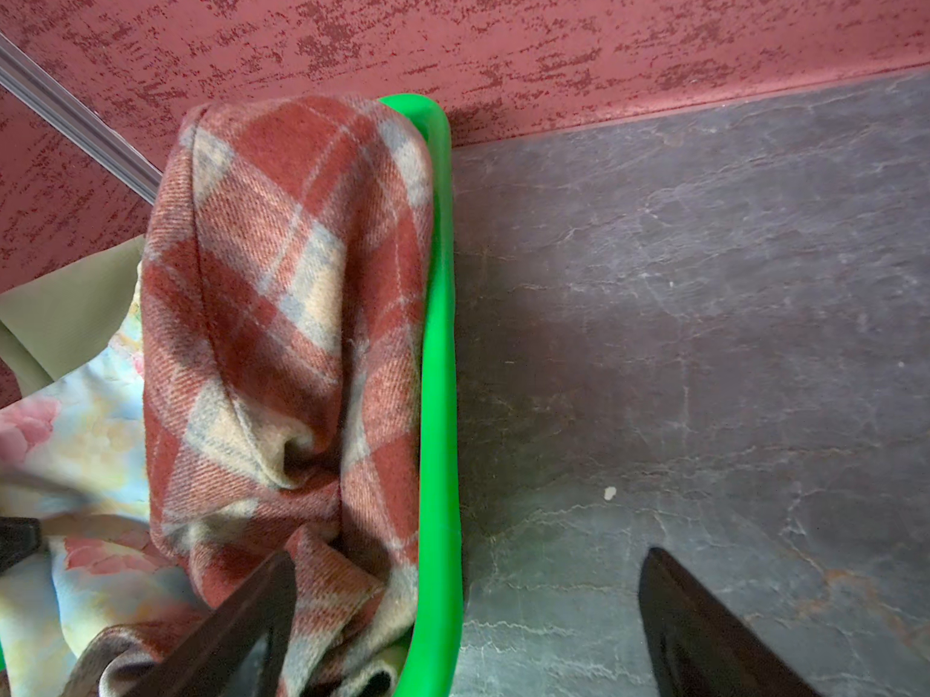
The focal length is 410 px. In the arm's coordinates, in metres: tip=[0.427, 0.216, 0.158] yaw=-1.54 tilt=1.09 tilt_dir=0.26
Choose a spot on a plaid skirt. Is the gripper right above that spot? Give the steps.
Plaid skirt: at (277, 304)
Spot straight below the gripper: (572, 599)
Offset right in the image ~ -0.095 m
Offset up in the image ~ 0.109 m
Image right, in the arm's axes = (cos(yaw), sin(yaw)) = (cos(-1.54), sin(-1.54)) = (0.031, -1.000)
Image up, in the arm's axes = (-sin(yaw), cos(yaw)) = (1.000, 0.031)
Move = offset right * image right + offset up * image up = -0.095 * (0.031, -1.000) + 0.109 * (1.000, 0.031) = (0.106, 0.098) m
Target = tip + move = (0.427, 0.216) + (0.106, 0.098) = (0.533, 0.314) m
Length of the move = sqrt(0.106**2 + 0.098**2) = 0.144 m
Lined up (within 0.02 m)? 0.144 >= 0.02, so no
